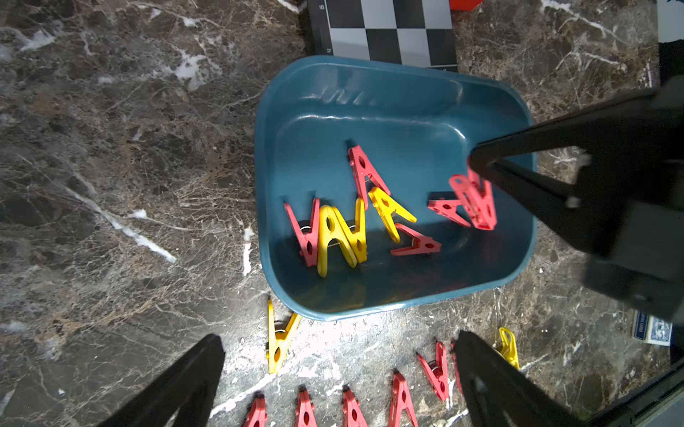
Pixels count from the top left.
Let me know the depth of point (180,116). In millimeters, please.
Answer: I'd estimate 189 mm.
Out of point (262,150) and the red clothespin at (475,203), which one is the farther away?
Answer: The red clothespin at (475,203) is the farther one.
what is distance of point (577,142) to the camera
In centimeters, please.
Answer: Estimated at 11.2 cm.
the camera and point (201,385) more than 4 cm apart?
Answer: yes
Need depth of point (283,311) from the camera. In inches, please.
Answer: Somewhere near 8.5 in.
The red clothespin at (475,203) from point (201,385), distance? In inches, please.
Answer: Roughly 7.5 in in a straight line.
